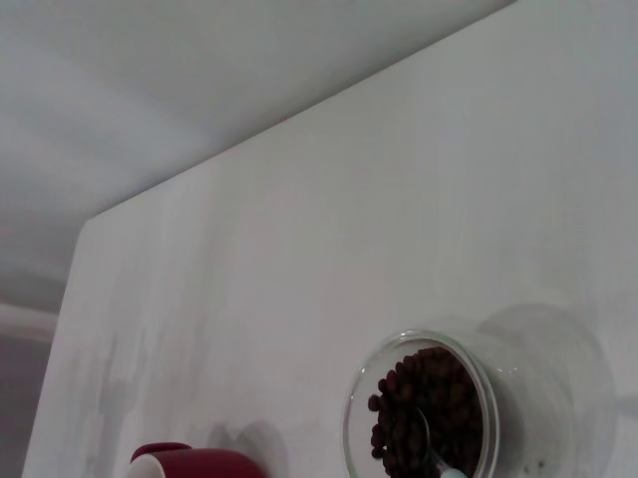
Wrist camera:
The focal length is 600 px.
> Estimate the camera's range to the spot at x=55, y=96. (in m) Round it. Leave out the unit.
0.58
> Estimate the camera's range to the spoon bowl at x=417, y=430. (in m) Round it. Leave out the unit.
0.28
> Estimate the camera's range to the spot at x=400, y=192. (in m) Round it. Leave out the unit.
0.42
> Estimate the camera's range to the spot at x=240, y=382. (in m) Round it. Leave out the unit.
0.50
> Estimate the camera's range to the spot at x=322, y=456. (in m) Round it. Leave out the unit.
0.41
> Estimate the camera's range to the spot at x=470, y=247. (in m) Round it. Leave out the unit.
0.36
> What's the camera depth reading for the spot at x=230, y=119, in m? Round it. Leave out the unit.
0.59
> How long would a straight line from the spoon bowl at x=417, y=430 to the spot at x=516, y=185 be, in m? Round it. Leave out the unit.
0.16
